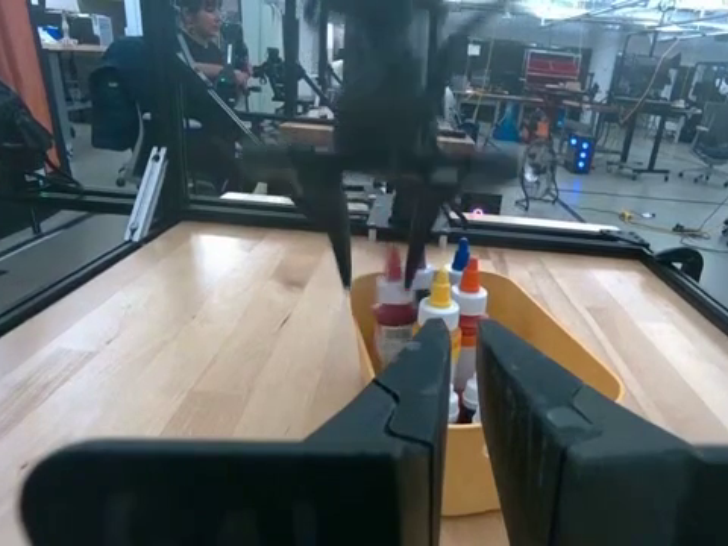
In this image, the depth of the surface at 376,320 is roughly 377mm.
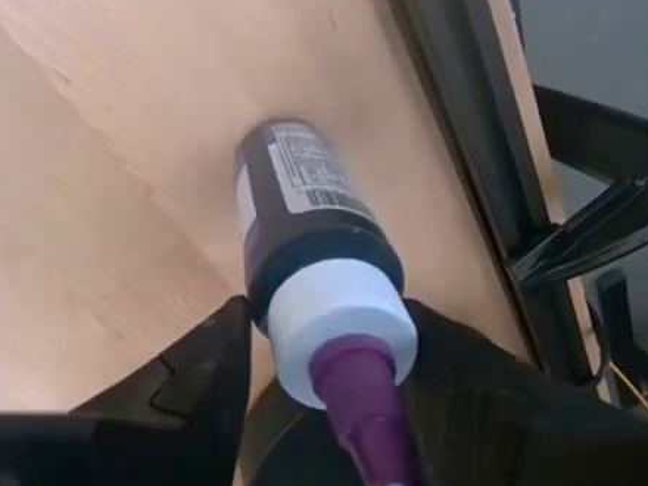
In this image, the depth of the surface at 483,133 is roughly 162mm.
